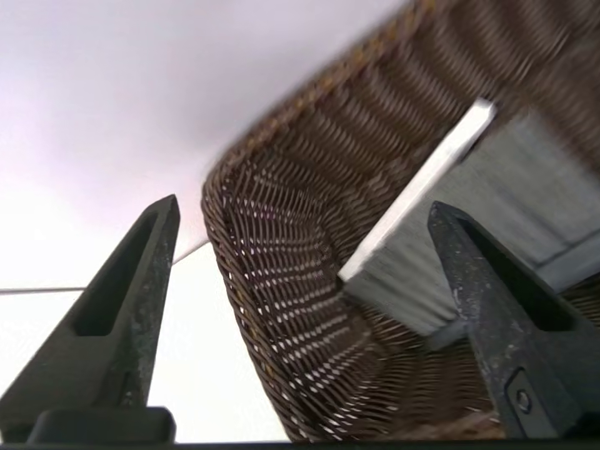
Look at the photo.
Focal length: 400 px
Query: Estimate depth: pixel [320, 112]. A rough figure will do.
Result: Its depth is about 24 cm.
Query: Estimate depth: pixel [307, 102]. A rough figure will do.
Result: Its depth is about 23 cm.
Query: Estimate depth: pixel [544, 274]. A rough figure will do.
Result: Its depth is about 19 cm.
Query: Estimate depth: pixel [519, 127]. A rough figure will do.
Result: Its depth is about 19 cm.
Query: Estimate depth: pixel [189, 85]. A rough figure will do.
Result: Its depth is about 21 cm.
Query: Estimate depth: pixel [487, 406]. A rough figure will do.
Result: Its depth is about 18 cm.
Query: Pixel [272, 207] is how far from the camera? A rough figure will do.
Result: The camera is 29 cm from pixel [272, 207].
